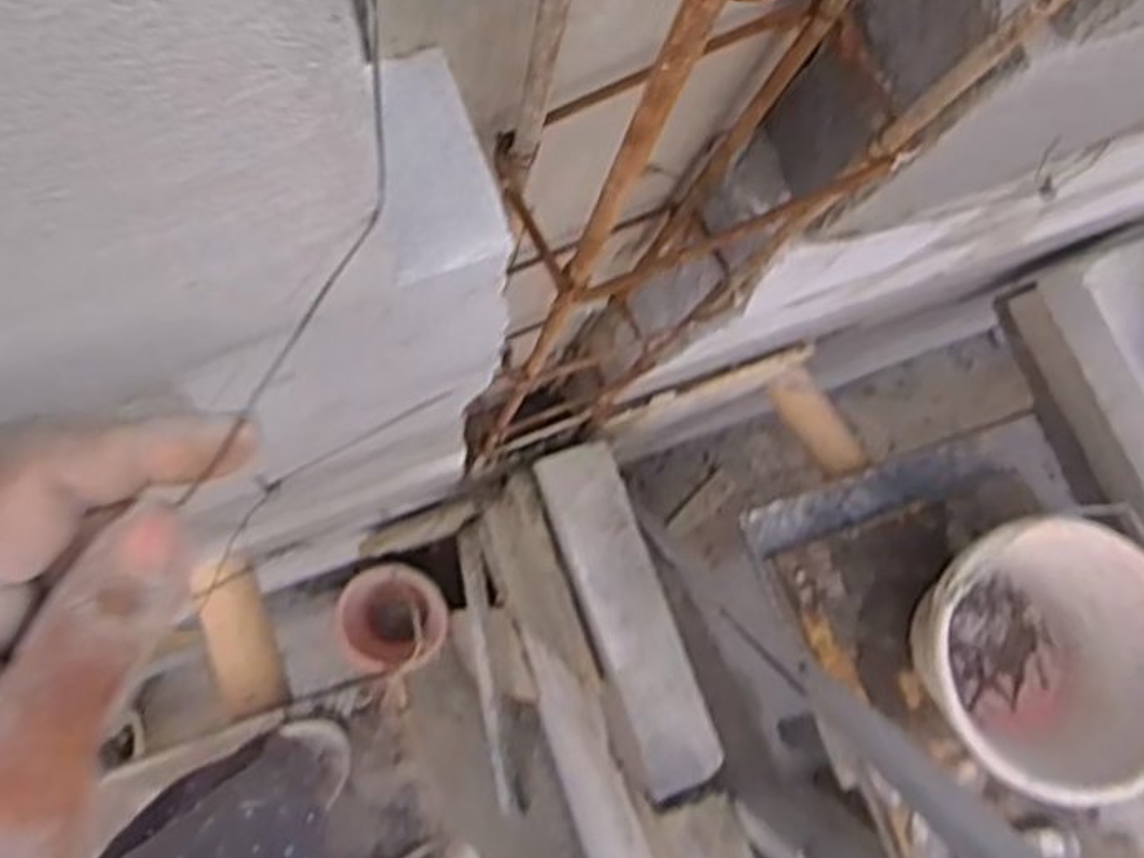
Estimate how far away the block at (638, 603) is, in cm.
105.0
